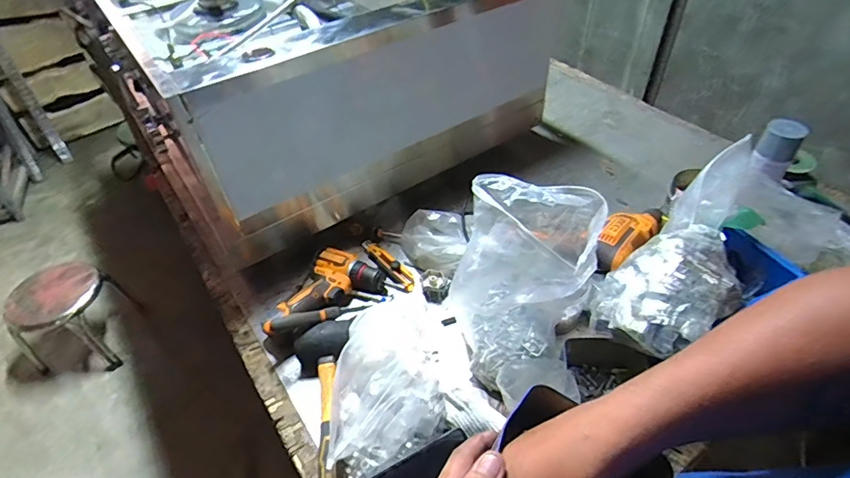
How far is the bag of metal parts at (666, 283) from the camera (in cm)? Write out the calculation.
Edges: (593, 329), (721, 235)
True size across the line of sight ≈ 23.0 cm
Apparent size = √((721 - 593)² + (329 - 235)²) = 159 px
Focal length ≈ 480 px
Depth = focal length × true size / apparent size = 480 × 23.0 / 159 = 69.4 cm
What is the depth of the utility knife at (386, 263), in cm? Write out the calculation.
Edges: (361, 244), (415, 285)
True size across the line of sight ≈ 13.3 cm
Apparent size = √((415 - 361)² + (285 - 244)²) = 68 px
Depth = focal length × true size / apparent size = 480 × 13.3 / 68 = 93.9 cm
